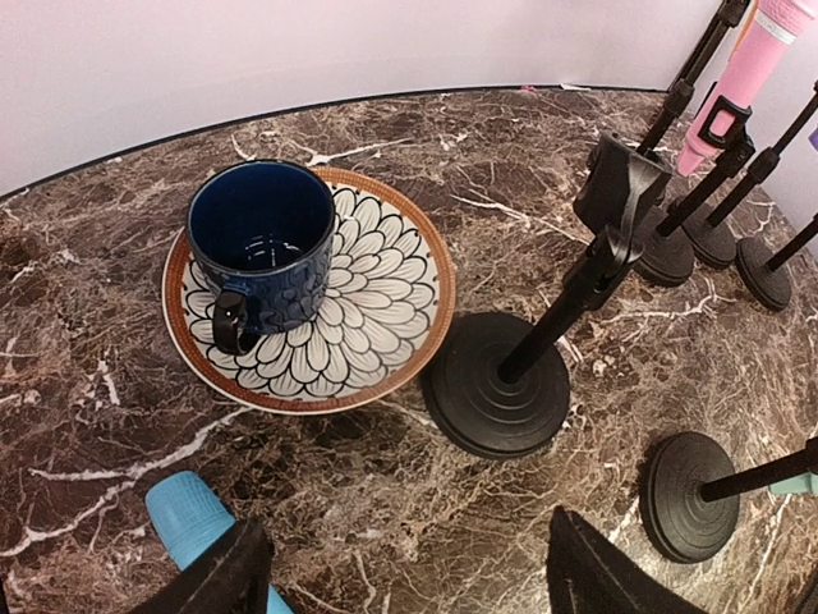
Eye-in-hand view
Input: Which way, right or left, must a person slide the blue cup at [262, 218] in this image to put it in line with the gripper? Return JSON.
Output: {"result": "right"}
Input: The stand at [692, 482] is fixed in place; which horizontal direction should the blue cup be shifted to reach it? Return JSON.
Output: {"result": "right"}
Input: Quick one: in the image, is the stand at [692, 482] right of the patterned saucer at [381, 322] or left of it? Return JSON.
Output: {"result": "right"}
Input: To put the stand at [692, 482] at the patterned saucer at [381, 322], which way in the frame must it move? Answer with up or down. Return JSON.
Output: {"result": "up"}
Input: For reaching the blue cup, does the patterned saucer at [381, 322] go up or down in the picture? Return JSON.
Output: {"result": "up"}
